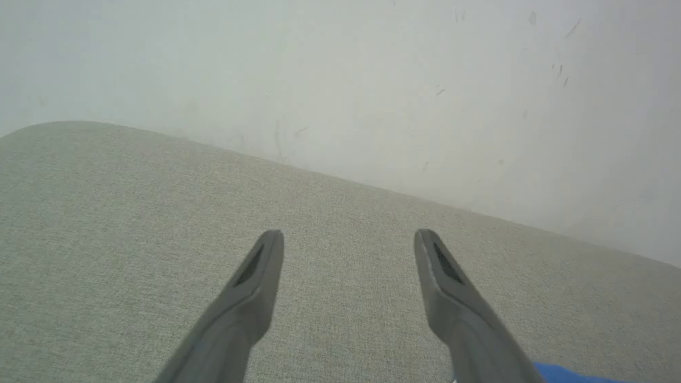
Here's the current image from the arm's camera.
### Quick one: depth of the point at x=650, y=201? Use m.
0.608 m

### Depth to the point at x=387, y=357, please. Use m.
0.240 m

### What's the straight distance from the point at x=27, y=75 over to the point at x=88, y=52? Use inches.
5.1 in

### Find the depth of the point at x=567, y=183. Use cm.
60.1 cm

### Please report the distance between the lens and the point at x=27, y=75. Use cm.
56.7 cm

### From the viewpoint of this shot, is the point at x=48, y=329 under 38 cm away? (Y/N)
Y

